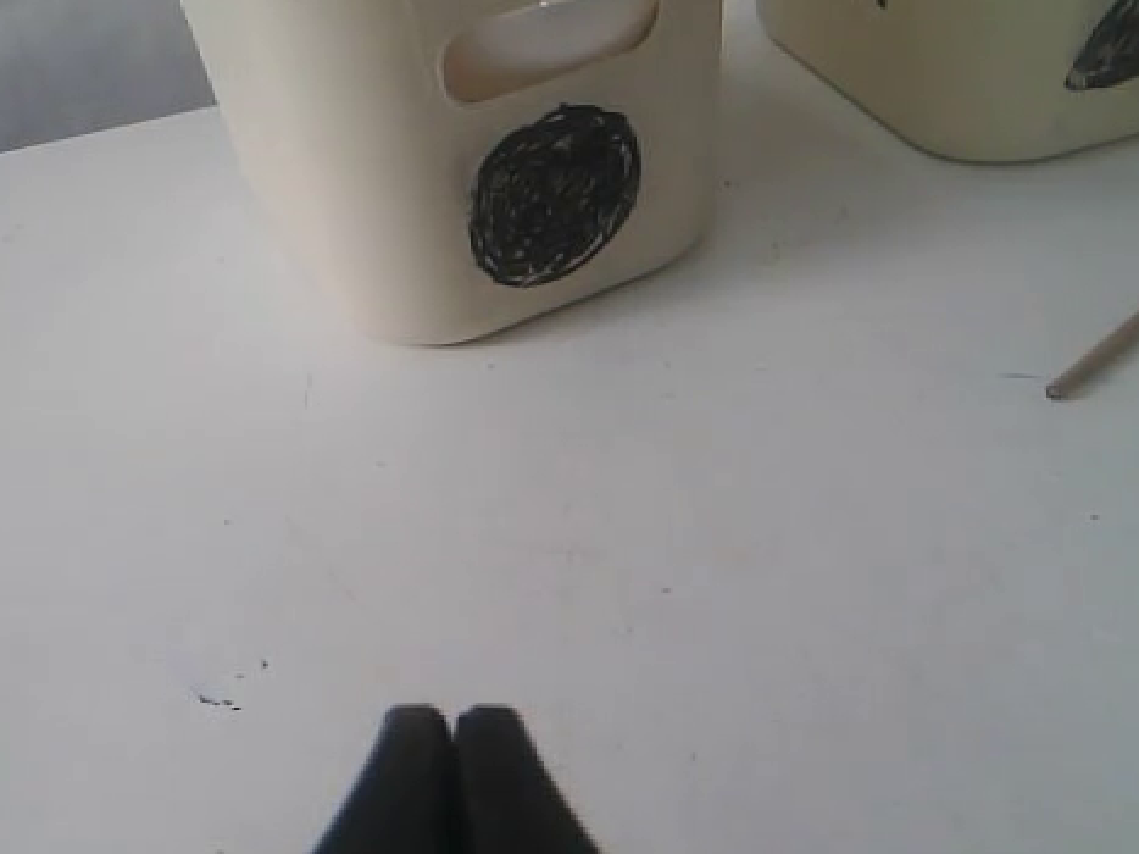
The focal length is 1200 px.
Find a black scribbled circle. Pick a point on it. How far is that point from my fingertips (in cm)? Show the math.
Where the fingertips would meet: pixel (451, 793), depth ~ 12.0 cm
Black scribbled circle: pixel (554, 196), depth ~ 43.1 cm
Ahead = object depth - fingertip depth = 43.1 - 12.0 = 31.1 cm
Right of the fingertips ~ 4.1 cm
Down from the fingertips ~ -13.1 cm
Distance = sqrt(ahead**2 + right**2 + down**2) = sqrt(31.1**2 + 4.1**2 + (-13.1)**2) = 34.0 cm
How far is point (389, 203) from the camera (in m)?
0.414
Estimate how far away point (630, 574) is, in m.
0.356
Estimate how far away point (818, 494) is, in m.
0.370
